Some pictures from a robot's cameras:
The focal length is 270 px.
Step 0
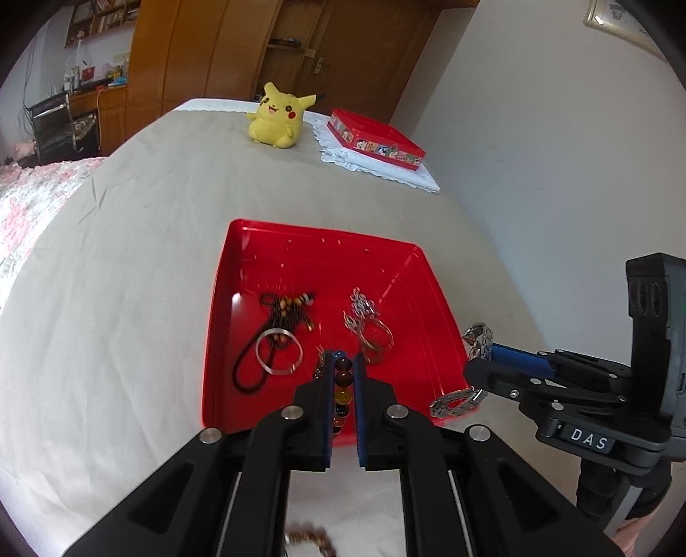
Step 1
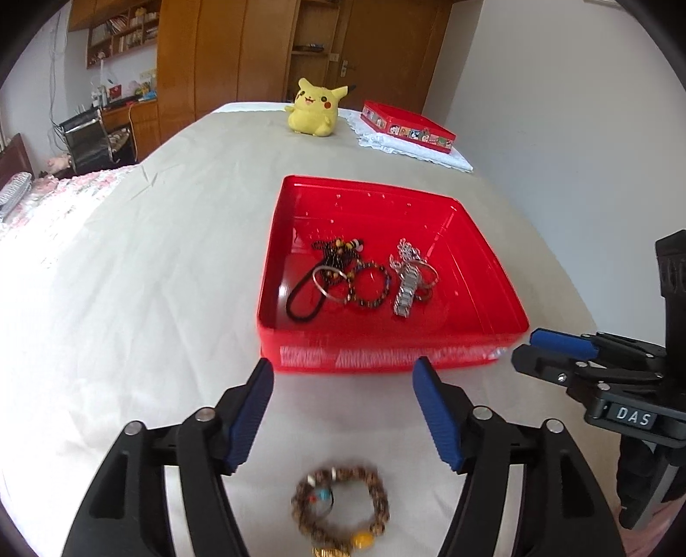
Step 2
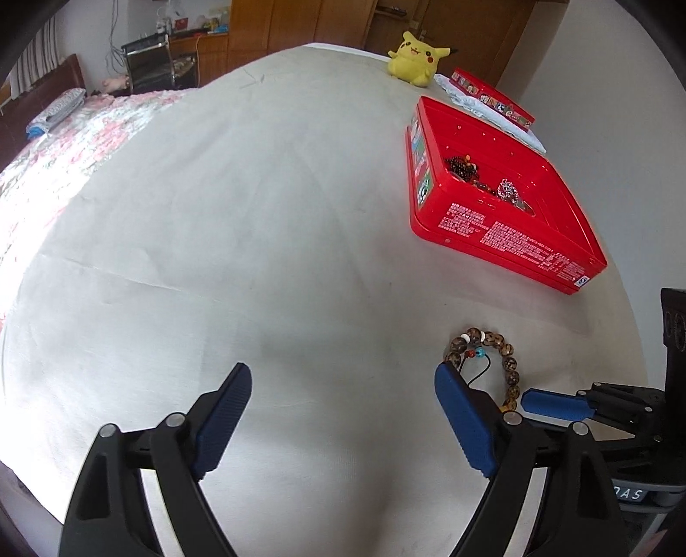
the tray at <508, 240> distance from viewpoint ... 20.6 cm
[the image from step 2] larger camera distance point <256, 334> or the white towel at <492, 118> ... the white towel at <492, 118>
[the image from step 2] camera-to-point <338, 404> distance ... 13.8 cm
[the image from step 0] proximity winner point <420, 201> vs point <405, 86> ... point <420, 201>
